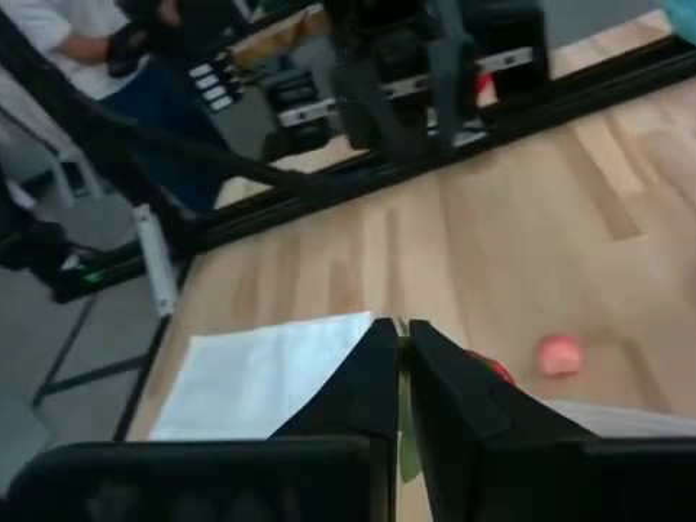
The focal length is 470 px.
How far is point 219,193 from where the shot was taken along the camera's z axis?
79.1 centimetres

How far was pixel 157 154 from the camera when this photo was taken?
1.931 feet

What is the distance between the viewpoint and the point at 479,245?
47.5 centimetres

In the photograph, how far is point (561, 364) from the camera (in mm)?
333

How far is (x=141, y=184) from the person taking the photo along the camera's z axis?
632mm

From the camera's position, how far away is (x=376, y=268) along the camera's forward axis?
1.699ft

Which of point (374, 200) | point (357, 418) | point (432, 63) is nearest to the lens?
point (357, 418)

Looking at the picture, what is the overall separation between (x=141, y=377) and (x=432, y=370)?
1.845 feet

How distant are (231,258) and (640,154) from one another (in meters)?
0.508

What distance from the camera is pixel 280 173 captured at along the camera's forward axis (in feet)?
2.024

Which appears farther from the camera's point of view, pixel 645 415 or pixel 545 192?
pixel 545 192

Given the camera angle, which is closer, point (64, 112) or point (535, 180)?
point (535, 180)

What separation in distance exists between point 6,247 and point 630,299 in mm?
809

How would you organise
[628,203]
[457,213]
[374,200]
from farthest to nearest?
[374,200] > [457,213] > [628,203]

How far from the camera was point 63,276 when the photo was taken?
30.45 inches

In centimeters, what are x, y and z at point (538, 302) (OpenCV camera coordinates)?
(16.4, 3.5, 39.8)

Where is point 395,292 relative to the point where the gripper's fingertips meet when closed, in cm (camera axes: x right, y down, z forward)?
(3.4, 1.3, 37.4)

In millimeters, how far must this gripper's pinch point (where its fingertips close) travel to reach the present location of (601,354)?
297

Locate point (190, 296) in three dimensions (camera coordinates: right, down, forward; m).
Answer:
(-0.210, 0.048, 0.643)

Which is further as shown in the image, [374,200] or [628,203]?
[374,200]

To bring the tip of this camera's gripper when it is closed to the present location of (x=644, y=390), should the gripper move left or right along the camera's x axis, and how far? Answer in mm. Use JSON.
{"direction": "right", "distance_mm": 188}

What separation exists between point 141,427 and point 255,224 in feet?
0.976

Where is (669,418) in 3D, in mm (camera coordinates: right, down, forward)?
(178, 87, 252)

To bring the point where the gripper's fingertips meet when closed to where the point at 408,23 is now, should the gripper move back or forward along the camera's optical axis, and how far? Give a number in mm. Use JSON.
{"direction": "forward", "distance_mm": 167}

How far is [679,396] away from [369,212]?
38.2cm

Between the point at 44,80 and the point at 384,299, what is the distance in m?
0.443

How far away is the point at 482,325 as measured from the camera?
1.341 ft
